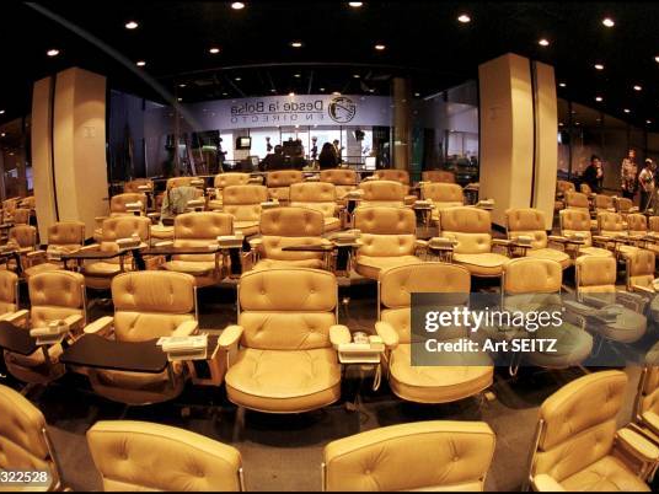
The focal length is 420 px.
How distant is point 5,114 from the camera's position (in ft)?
8.61

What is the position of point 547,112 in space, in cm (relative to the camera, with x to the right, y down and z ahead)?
(362, -223, 678)

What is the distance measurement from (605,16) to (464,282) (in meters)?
2.75

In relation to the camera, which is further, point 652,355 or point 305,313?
point 305,313

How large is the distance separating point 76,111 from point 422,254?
149 inches

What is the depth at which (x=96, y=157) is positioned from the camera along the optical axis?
486cm

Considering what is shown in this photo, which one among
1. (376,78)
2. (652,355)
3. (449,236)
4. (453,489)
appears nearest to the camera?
(453,489)

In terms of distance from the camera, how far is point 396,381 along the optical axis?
2.14m

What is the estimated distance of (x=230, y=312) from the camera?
359 cm

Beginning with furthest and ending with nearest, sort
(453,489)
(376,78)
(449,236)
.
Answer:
1. (376,78)
2. (449,236)
3. (453,489)

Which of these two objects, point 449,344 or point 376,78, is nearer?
point 449,344

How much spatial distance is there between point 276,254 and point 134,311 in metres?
1.41

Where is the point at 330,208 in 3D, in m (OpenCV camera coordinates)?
(0.01, -0.47, 5.03)

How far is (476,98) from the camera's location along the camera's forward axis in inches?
309

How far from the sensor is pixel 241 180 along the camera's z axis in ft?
21.4

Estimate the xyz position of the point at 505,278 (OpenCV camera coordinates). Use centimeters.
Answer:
(127, 23, 295)

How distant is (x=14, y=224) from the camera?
299 centimetres

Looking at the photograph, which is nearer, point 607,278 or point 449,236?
point 607,278

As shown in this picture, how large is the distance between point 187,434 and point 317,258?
2664 mm

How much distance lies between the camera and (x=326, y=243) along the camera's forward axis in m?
3.57

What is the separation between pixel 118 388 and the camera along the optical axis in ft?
7.39

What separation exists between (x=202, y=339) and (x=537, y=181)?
6.58 meters

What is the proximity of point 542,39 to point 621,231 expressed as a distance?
9.60 feet
